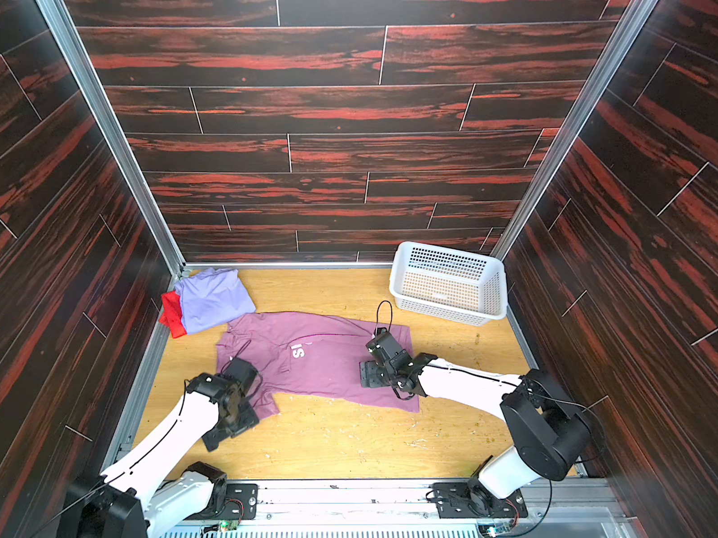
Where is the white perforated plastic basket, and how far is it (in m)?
(456, 285), 1.159 m
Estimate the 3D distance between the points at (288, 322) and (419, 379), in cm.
52.6
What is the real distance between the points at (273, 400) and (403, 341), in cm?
42.9
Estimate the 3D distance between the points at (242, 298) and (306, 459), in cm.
52.7
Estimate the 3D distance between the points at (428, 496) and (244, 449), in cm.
44.9
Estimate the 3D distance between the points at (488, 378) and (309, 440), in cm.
49.4
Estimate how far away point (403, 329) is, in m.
1.037
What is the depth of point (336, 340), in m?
1.019
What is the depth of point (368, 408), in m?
0.895
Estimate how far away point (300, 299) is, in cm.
115.0
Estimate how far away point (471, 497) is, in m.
0.673
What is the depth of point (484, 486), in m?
0.642
